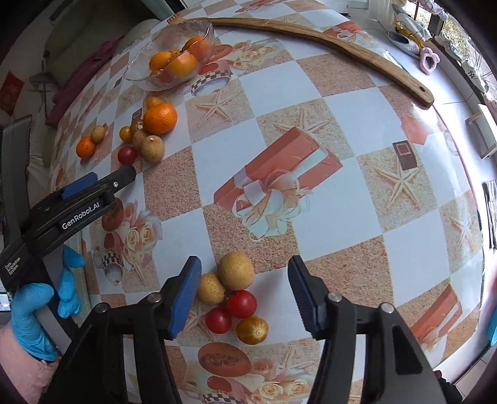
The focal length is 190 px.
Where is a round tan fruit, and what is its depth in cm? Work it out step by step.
Pixel: (235, 269)
Edges: (236, 251), (236, 290)
Size in the image = 290 - 251 = 39 px
True size ≈ 2.7 cm
Depth = focal length × true size / size in the image = 190 × 2.7 / 39 = 13.2 cm
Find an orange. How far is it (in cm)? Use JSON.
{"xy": [161, 118], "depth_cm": 15.9}
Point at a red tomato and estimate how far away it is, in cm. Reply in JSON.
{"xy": [242, 303], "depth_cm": 12.3}
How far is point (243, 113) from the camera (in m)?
0.16
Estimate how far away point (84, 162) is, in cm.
24.5
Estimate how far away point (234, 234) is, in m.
0.15
